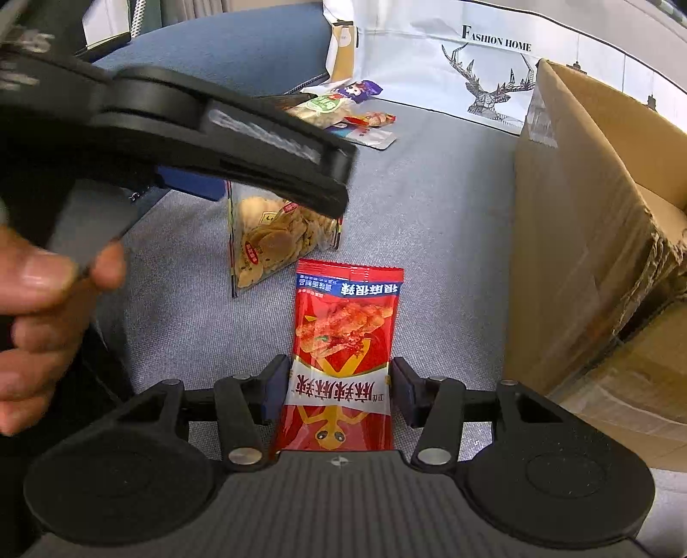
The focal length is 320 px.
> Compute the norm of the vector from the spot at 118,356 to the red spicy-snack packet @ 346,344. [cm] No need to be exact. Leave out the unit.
16
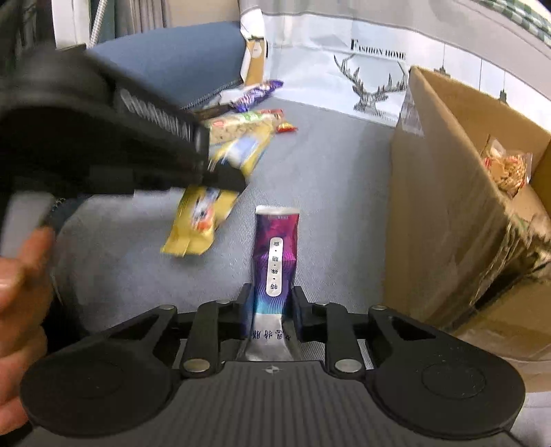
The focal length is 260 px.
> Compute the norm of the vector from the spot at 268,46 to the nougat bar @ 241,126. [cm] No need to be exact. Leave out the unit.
35
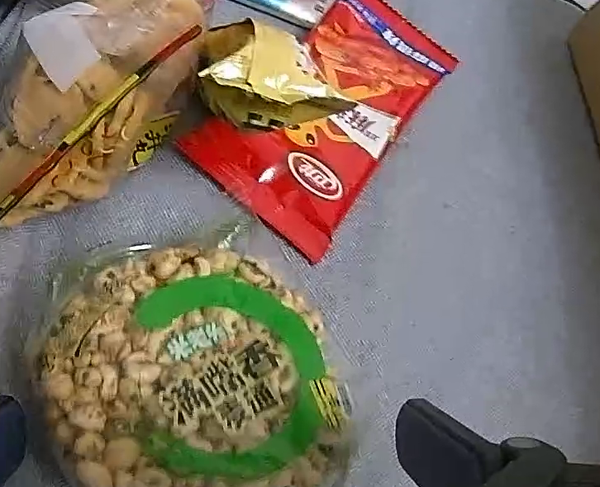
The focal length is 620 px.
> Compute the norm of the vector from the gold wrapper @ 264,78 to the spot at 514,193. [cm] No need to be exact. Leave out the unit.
16
